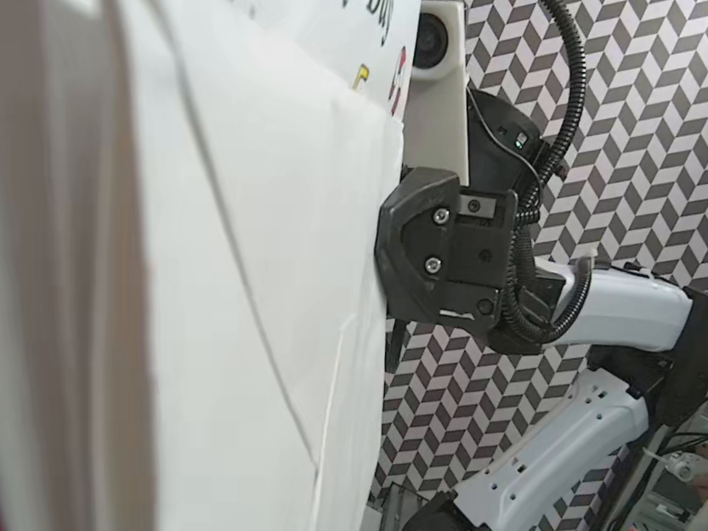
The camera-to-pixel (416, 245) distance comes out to 25 cm.
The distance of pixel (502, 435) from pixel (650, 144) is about 40 cm.
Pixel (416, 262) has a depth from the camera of 25 cm.
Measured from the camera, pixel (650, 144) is 74 cm away.
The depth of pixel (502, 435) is 81 cm.
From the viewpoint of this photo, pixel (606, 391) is 52 cm away.
